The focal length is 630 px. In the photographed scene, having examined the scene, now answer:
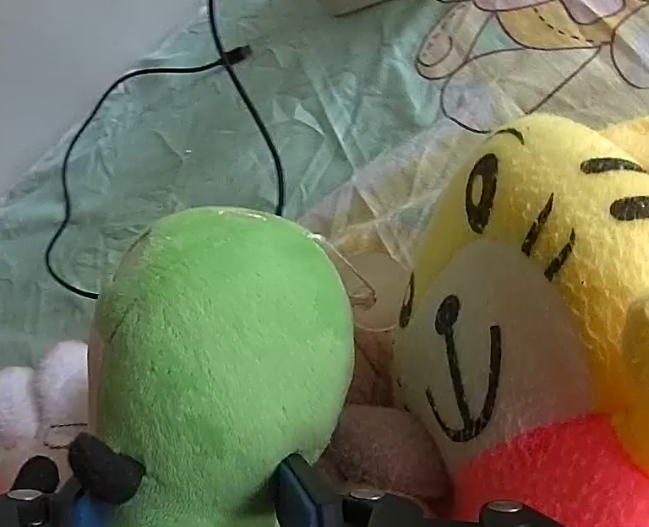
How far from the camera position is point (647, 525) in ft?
0.359

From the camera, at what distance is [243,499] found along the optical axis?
13.0 centimetres

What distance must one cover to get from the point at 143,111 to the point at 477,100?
0.308 meters

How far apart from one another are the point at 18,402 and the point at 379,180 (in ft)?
0.677

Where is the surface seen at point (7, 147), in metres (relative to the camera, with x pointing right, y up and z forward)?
(-0.323, 0.127, 0.589)

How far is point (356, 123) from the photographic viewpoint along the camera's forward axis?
0.338 m

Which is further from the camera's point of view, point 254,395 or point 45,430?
point 45,430

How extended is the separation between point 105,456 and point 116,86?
51.3 centimetres

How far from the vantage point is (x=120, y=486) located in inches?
4.58

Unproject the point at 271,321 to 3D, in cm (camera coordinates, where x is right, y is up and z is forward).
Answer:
(-1.2, -1.3, 13.9)

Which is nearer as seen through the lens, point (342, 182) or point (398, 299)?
point (398, 299)

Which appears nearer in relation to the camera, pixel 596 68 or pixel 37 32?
pixel 596 68

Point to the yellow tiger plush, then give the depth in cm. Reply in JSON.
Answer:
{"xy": [575, 349], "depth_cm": 12.7}

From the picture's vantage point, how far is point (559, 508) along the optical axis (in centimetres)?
12.2

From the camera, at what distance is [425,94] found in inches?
12.42

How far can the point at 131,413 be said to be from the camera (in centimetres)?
12.8

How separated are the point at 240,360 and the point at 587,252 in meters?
0.078

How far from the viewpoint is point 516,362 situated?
0.463 feet
